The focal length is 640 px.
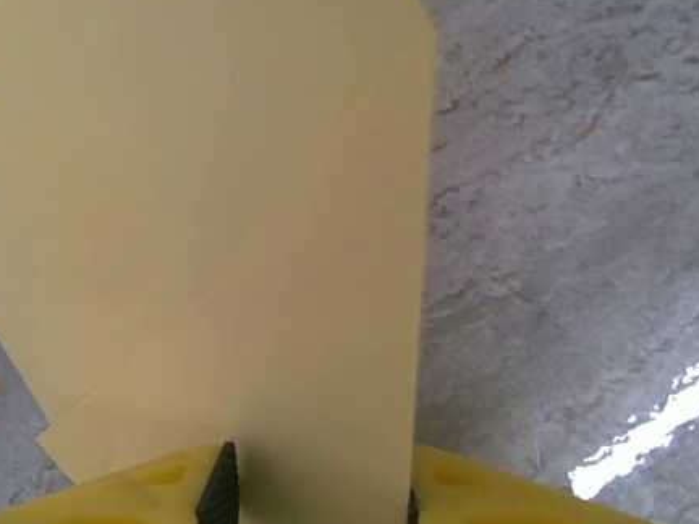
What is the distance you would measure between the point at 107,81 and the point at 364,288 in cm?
5.6

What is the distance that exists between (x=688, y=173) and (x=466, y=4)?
0.043 m

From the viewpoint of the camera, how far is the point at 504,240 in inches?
4.01

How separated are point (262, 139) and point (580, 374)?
0.062 m

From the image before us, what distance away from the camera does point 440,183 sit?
103 mm

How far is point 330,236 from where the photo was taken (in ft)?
0.343

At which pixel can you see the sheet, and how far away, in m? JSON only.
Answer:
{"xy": [146, 175], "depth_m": 0.105}

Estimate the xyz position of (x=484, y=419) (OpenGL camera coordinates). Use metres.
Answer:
(0.021, -0.025, -0.103)

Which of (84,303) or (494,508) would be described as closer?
(494,508)

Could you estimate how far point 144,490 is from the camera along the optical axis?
2.87 inches

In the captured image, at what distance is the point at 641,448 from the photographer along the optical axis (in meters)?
0.101

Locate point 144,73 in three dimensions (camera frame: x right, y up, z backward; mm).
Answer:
(-35, 32, -104)

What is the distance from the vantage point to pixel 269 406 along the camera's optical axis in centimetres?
10.4

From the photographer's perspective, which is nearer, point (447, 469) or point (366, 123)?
point (447, 469)

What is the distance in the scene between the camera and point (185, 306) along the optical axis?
0.106 metres

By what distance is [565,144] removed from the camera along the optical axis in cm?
10.1

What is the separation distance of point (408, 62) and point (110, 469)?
85 mm
